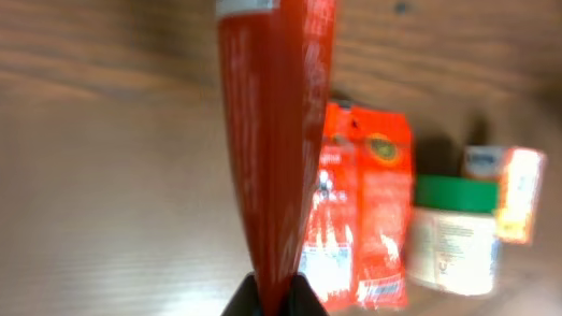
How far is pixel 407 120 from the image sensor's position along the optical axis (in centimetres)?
30.9

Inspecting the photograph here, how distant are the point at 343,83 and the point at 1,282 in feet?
0.93

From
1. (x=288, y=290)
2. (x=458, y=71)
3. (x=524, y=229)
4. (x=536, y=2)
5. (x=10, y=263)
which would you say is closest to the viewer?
(x=288, y=290)

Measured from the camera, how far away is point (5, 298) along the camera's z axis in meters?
0.22

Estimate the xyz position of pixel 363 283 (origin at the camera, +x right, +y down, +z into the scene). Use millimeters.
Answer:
(63, 95, 263)

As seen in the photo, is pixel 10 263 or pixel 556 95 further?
pixel 556 95

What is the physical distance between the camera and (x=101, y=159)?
0.772 ft

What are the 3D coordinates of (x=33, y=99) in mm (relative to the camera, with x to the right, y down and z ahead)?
(-161, -38, 222)

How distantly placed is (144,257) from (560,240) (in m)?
0.41

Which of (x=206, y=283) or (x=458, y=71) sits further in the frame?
(x=458, y=71)

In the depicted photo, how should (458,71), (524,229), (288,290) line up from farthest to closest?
(458,71), (524,229), (288,290)

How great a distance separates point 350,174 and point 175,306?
16.2 cm

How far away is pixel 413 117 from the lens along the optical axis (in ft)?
1.02

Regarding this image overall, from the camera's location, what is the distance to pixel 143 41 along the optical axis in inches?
9.53

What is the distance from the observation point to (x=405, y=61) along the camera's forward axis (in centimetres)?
30.7

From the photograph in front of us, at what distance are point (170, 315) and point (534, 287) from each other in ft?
1.19

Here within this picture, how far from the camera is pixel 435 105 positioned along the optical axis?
318 millimetres

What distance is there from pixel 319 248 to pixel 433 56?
0.20m

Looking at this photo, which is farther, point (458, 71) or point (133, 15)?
point (458, 71)

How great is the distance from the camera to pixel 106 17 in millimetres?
234

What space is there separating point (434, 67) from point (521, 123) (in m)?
0.12

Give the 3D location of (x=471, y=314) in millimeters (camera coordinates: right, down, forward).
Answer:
(185, 153, 338)

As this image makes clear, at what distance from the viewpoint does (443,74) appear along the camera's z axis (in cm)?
31.9
